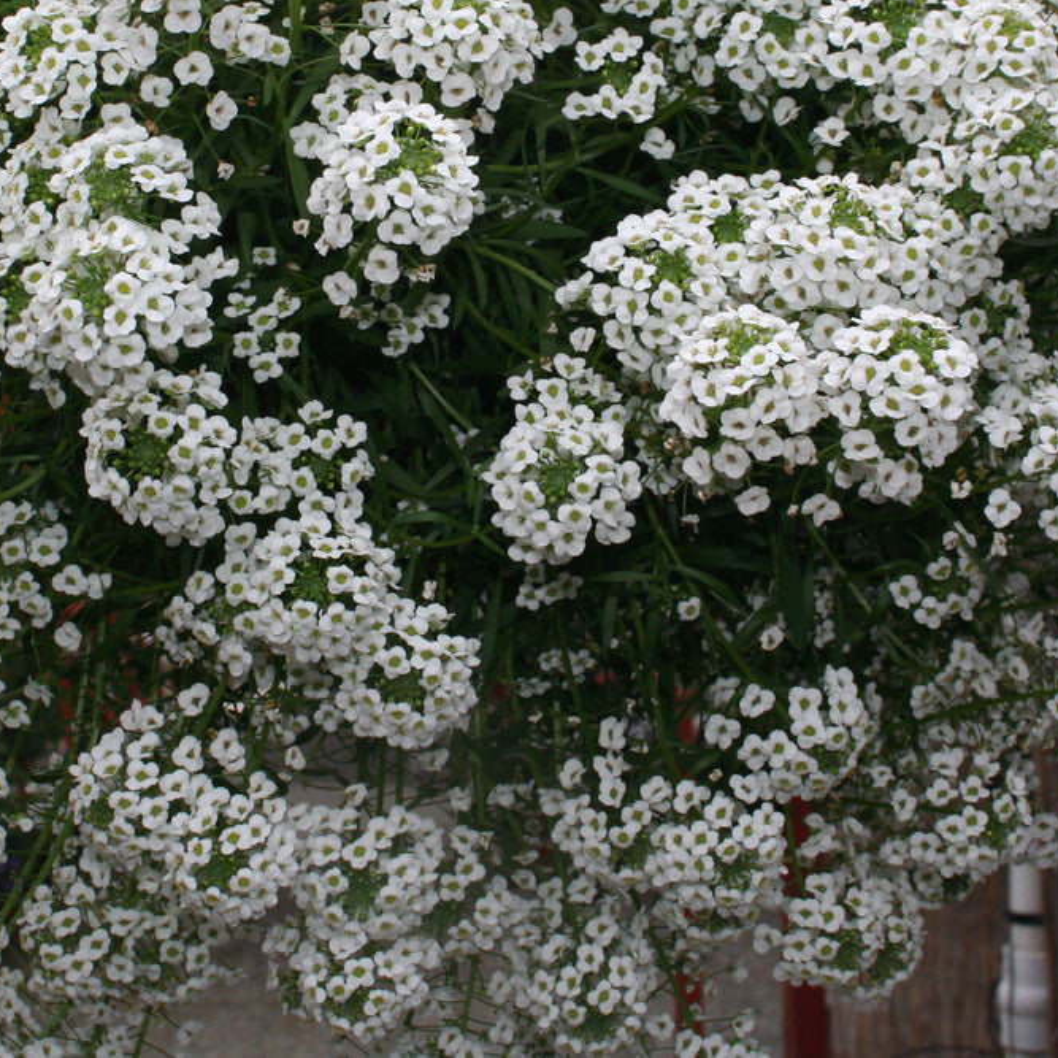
Would the white plastic pipe at pixel [1025, 971] go between two walls 0.09 ft apart? True or false?
Answer:
false
